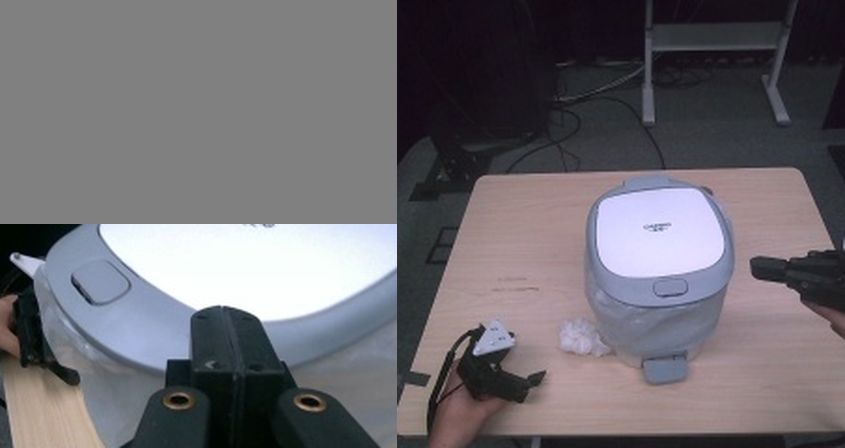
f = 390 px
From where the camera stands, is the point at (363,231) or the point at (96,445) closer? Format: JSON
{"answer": "point at (363,231)"}
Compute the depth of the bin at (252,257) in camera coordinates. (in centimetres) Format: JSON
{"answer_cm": 18.9}
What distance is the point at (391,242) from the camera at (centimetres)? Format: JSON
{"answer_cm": 19.2}
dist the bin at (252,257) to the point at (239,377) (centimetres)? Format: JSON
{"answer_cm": 12.0}
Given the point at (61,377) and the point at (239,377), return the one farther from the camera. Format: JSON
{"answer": "point at (61,377)"}
